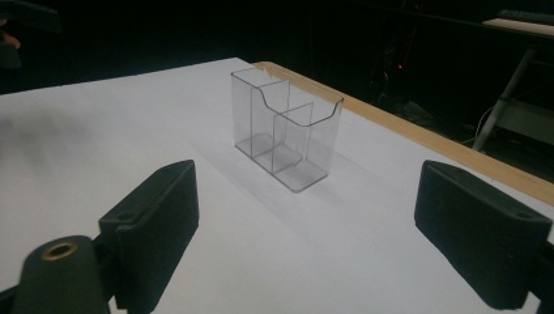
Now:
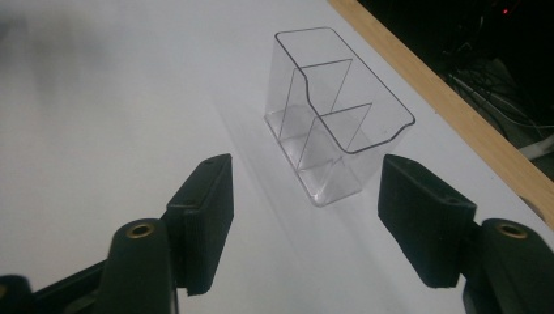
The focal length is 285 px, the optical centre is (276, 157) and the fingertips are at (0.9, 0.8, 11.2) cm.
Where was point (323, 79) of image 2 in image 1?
[274, 92]
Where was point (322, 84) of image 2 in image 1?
[274, 95]
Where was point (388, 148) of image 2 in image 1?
[334, 123]
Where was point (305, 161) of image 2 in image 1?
[276, 166]
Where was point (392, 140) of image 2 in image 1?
[334, 114]
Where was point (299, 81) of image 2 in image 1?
[257, 95]
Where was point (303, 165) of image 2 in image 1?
[276, 169]
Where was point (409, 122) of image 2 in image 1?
[340, 99]
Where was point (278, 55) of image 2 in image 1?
[237, 87]
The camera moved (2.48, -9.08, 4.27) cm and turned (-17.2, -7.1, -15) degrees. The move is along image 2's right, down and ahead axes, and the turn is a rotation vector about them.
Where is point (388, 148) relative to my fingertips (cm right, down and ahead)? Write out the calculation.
In image 1: (334, 123)
Lens distortion: small
With the camera's turn undone = (334, 123) rotated by (17.2, 7.1, 15) degrees = (398, 52)
Disparity in y = 52 - 148 = -96 px
Pixels from centre = 52 - 157 = -105 px
Depth = (focal length × move down - pixels from centre × move ahead) / disparity = (285 × (-9.08) - (-105) × 4.27) / (-96) = (-2587.8 - (-448.35)) / (-96) = -2139.45 / (-96) = 22.3 cm
Right of the camera = (x - centre x) × depth / focal length = (388 - 276) × 22.3 / 285 = 8.8 cm
Down from the camera = (y - centre y) × depth / focal length = (148 - 157) × 22.3 / 285 = -0.7 cm
From the fingertips = (right, down, depth) - fingertips = (8.8, -0.7, 22.3) - (0.9, 0.8, 11.2) = (7.9, -1.5, 11.1) cm
Between the fingers? no
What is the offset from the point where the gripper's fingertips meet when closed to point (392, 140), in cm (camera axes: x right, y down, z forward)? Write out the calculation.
In image 1: (334, 114)
Lens distortion: small
With the camera's turn undone = (334, 114) rotated by (17.2, 7.1, 15) degrees = (402, 41)
Disparity in y = 41 - 140 = -99 px
Pixels from centre = 41 - 157 = -116 px
Depth = (focal length × move down - pixels from centre × move ahead) / disparity = (285 × (-9.08) - (-116) × 4.27) / (-99) = (-2587.8 - (-495.32)) / (-99) = -2092.48 / (-99) = 21.1 cm
Right of the camera = (x - centre x) × depth / focal length = (392 - 276) × 21.1 / 285 = 8.6 cm
Down from the camera = (y - centre y) × depth / focal length = (140 - 157) × 21.1 / 285 = -1.3 cm
From the fingertips = (right, down, depth) - fingertips = (8.6, -1.3, 21.1) - (0.9, 0.8, 11.2) = (7.7, -2.1, 9.9) cm
Between the fingers? no
